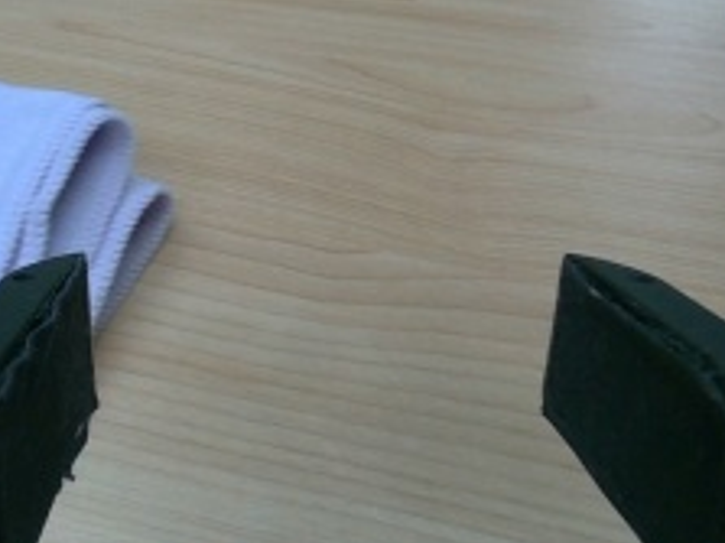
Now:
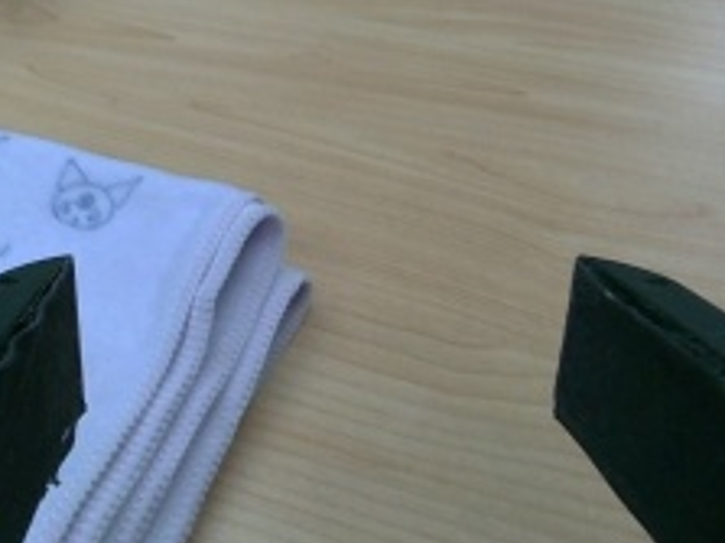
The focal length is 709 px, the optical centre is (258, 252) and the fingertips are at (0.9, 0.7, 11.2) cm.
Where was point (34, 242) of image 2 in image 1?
out of view
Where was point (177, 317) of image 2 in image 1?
[8, 234]
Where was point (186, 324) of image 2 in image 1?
[19, 241]
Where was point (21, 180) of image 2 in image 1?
out of view
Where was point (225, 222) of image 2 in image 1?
[64, 130]
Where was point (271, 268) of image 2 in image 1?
[119, 177]
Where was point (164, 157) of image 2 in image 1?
[23, 80]
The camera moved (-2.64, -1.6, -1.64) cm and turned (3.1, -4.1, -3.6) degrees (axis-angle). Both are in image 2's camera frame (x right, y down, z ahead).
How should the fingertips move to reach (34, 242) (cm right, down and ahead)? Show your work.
In image 1: out of view, so can't triangulate
Depth by eye ≈ 22.0 cm
Right of the camera = (x − centre x) × depth ÷ focal length = (34 − 258) × 22.0 ÷ 709 = -7.0 cm
Down from the camera = (y − centre y) × depth ÷ focal length = (242 − 252) × 22.0 ÷ 709 = -0.3 cm
Offset = (right, down, depth) − fingertips = (-7.0, -0.3, 22.0) − (0.9, 0.7, 11.2) = (-7.9, -1.0, 10.8) cm
Between the fingers? no
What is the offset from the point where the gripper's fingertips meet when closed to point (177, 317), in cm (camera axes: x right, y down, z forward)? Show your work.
In image 1: (8, 234)
Lens distortion: small
Without the rotation = (8, 234) rotated by (-3.1, 4.1, 3.6) degrees = (64, 259)
Disparity in x = 64 − 177 = -113 px
Pixels from centre = 64 − 258 = -194 px
Depth = (focal length × move right − pixels from centre × move ahead) ÷ disparity = (709 × (-2.64) − (-194) × (-1.64)) ÷ (-113) = (-1871.76 − 318.16) ÷ (-113) = -2189.92 ÷ (-113) = 19.4 cm
Right of the camera = (x − centre x) × depth ÷ focal length = (177 − 258) × 19.4 ÷ 709 = -2.2 cm
Down from the camera = (y − centre y) × depth ÷ focal length = (317 − 252) × 19.4 ÷ 709 = 1.8 cm
Offset = (right, down, depth) − fingertips = (-2.2, 1.8, 19.4) − (0.9, 0.7, 11.2) = (-3.1, 1.1, 8.2) cm
Between the fingers? no
